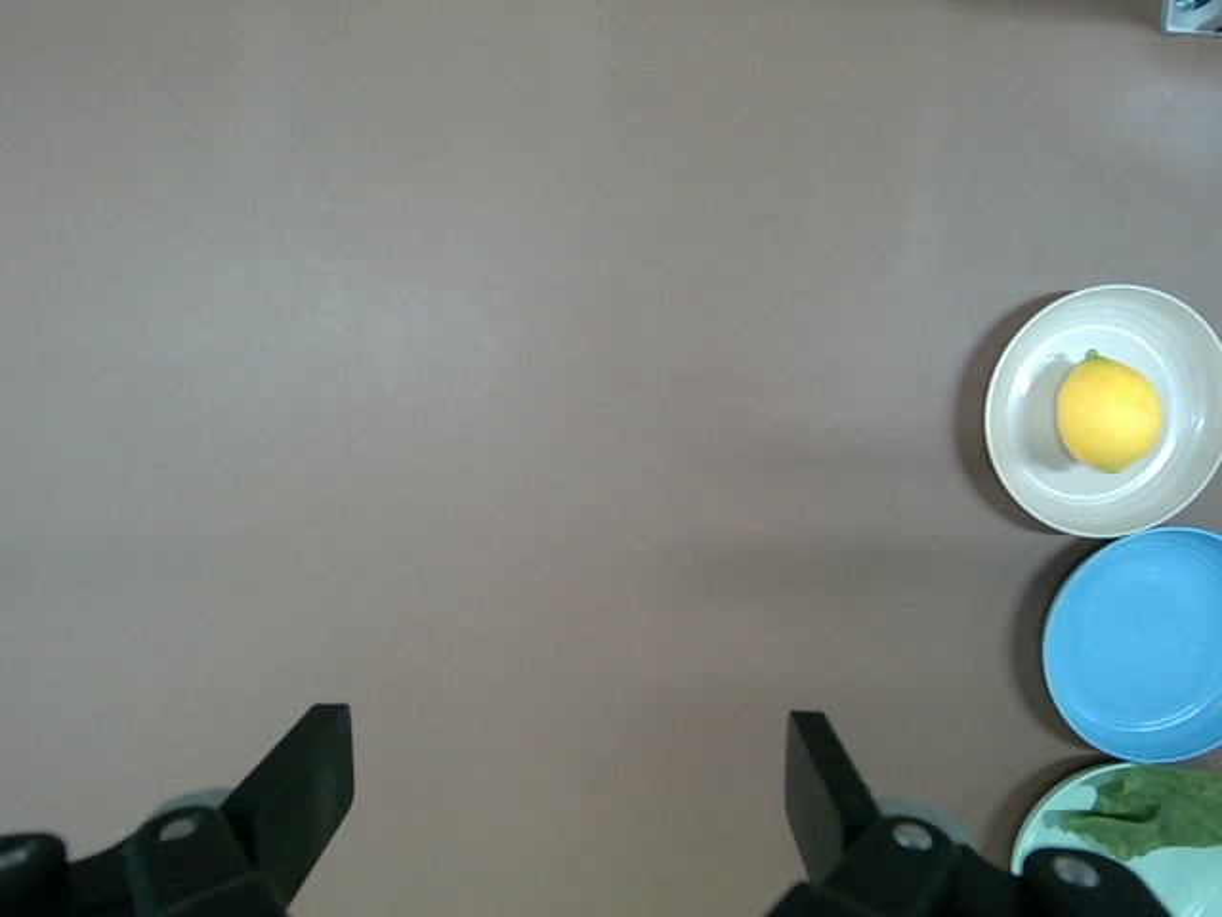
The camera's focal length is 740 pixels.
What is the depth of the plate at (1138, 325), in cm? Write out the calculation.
Real size ≈ 19.7 cm
Edges: (1103, 287), (1103, 537)
Size in the image = 537 − 287 = 250 px
Depth = focal length × real size ÷ size in the image = 740 × 19.7 ÷ 250 = 58.3 cm
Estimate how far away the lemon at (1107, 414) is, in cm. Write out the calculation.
Real size ≈ 7.7 cm
Edges: (1083, 463), (1131, 367)
Size in the image = √((1131 − 1083)² + (463 − 367)²) = 107 px
Depth = focal length × real size ÷ size in the image = 740 × 7.7 ÷ 107 = 53.3 cm
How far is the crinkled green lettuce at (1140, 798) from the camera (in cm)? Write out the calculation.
Real size ≈ 7.5 cm
Edges: (1140, 767), (1140, 854)
Size in the image = 854 − 767 = 87 px
Depth = focal length × real size ÷ size in the image = 740 × 7.5 ÷ 87 = 63.8 cm
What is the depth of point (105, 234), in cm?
56.7
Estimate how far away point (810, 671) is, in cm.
61.3
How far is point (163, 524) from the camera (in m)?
0.59
